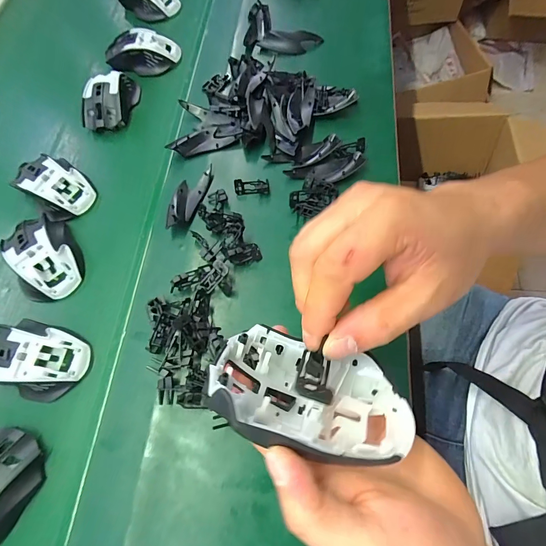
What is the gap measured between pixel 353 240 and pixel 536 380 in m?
0.299

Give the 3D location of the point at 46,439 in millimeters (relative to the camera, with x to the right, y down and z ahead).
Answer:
(-224, 164, 329)

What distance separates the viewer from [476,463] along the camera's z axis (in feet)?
1.074

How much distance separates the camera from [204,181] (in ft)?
1.396

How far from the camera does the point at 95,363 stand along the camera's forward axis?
0.360 m

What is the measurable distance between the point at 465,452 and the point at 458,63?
140.9 cm

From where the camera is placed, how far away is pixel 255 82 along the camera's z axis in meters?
0.481

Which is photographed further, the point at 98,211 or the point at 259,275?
the point at 98,211

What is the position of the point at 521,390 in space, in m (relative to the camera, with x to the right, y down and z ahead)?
(0.247, 0.117, 0.330)

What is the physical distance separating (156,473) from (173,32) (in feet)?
2.102

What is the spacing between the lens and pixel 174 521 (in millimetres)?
293

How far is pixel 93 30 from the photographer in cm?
120.1

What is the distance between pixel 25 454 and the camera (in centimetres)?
31.0

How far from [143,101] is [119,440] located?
1.504 ft

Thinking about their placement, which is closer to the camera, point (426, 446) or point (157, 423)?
point (426, 446)

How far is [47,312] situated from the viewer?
0.384 m

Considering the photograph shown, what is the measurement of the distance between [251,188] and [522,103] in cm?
139.0

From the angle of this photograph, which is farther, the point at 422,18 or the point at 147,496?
the point at 422,18

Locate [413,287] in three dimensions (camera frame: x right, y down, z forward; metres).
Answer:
(0.077, 0.008, 0.183)

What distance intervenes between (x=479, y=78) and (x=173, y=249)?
1242 mm

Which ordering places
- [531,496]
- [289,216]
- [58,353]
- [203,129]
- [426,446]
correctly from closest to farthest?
[426,446] → [531,496] → [58,353] → [289,216] → [203,129]

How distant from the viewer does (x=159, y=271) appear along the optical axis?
15.25 inches

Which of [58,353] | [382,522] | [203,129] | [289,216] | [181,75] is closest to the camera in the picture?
[382,522]
